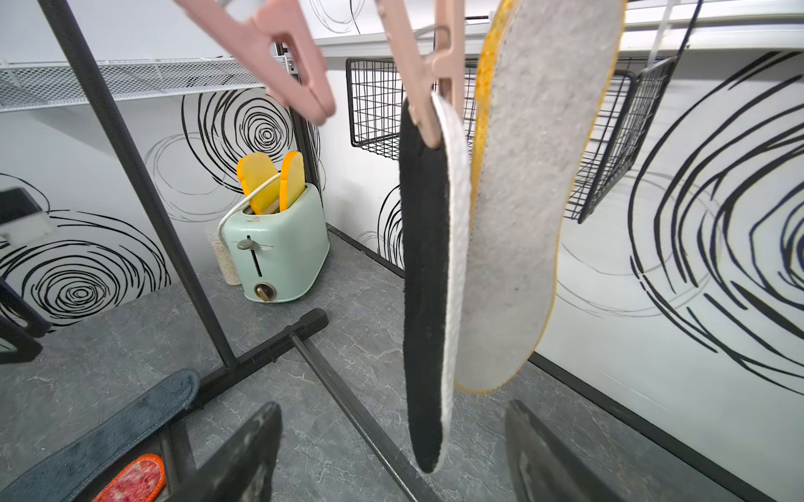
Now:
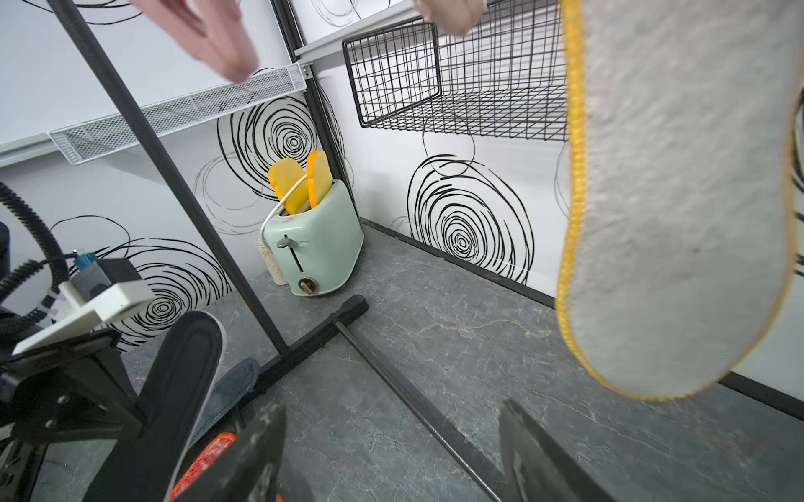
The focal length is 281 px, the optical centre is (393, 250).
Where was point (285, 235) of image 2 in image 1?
[248, 236]
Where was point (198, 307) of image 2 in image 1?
[127, 297]
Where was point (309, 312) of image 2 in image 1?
[262, 320]
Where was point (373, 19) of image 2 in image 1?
[372, 38]
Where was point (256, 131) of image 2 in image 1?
[227, 116]
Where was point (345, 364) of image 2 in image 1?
[297, 383]
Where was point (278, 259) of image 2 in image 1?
[234, 259]
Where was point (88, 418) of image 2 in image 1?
out of view
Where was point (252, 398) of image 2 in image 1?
[186, 414]
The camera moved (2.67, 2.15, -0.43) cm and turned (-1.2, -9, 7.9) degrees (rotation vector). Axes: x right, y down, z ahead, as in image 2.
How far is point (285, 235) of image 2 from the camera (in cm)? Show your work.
Same point in image 1: (248, 236)
Lens distortion: small
Corrected for the turn = (248, 236) rotated by (1.2, 9, -7.9) degrees = (299, 247)
Parallax in x = 299 - 285 = 14 px
Pixels from centre = 299 - 393 = -94 px
Depth = (focal length × move right - pixels from centre × move ahead) / parallax = (281 × 2.67 - (-94) × (-0.43)) / 14 = (750.27 - 40.42) / 14 = 709.85 / 14 = 50.7 cm
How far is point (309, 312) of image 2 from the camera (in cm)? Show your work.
Same point in image 1: (262, 320)
Lens distortion: small
Corrected for the turn = (262, 320) rotated by (1.2, 9, -7.9) degrees = (322, 324)
Parallax in x = 322 - 309 = 13 px
Pixels from centre = 322 - 393 = -71 px
Depth = (focal length × move right - pixels from centre × move ahead) / parallax = (281 × 2.67 - (-71) × (-0.43)) / 13 = (750.27 - 30.53) / 13 = 719.74 / 13 = 55.4 cm
